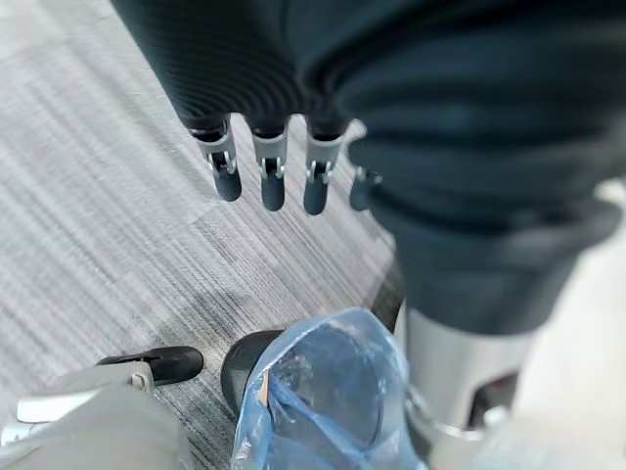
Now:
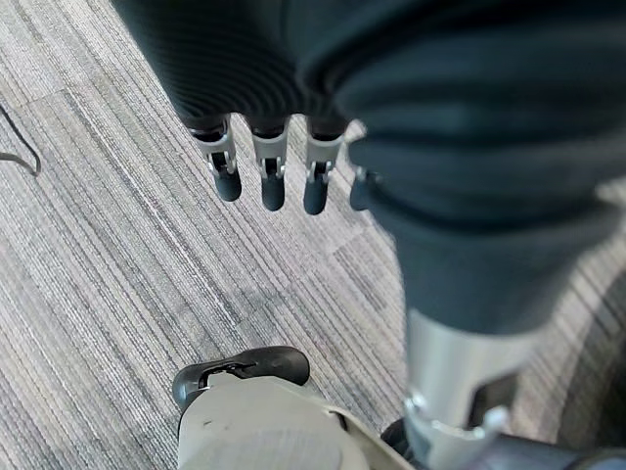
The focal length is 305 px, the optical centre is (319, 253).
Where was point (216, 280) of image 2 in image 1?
[91, 251]
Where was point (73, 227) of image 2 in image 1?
out of view
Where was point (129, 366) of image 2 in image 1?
[19, 325]
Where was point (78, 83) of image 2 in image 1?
out of view
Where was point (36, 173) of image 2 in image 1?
out of view
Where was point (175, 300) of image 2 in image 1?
[54, 269]
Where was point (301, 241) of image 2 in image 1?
[167, 215]
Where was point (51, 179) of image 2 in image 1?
out of view
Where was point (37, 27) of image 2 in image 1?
out of view
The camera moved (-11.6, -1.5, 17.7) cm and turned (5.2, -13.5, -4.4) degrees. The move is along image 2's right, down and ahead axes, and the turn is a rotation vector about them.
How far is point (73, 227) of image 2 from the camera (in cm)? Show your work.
In image 1: out of view, so can't triangulate
Depth by eye ~ 42.1 cm
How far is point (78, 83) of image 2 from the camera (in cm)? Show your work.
In image 1: out of view, so can't triangulate
Depth by eye ~ 46.5 cm
